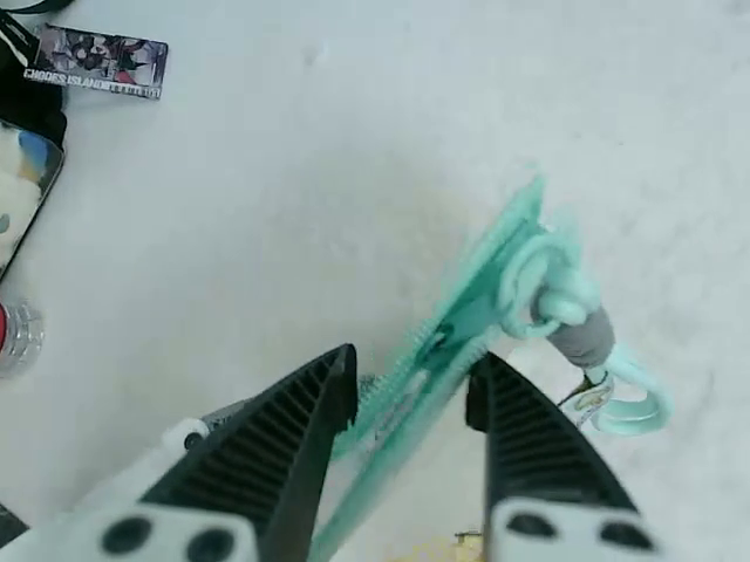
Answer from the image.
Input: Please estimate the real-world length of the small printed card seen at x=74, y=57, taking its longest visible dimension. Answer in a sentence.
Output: The object referred to as the small printed card seen at x=74, y=57 is roughly 3.9 inches long.
